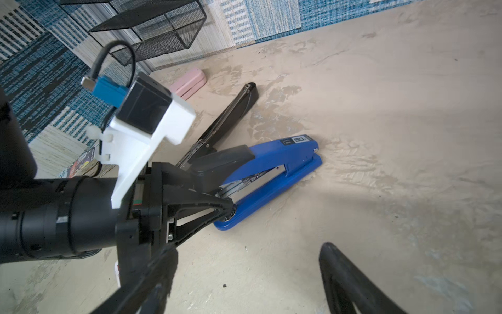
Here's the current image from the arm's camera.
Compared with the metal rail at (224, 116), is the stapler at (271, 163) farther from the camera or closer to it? closer
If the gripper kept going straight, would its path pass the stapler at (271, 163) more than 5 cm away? no
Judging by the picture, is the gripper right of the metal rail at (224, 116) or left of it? right
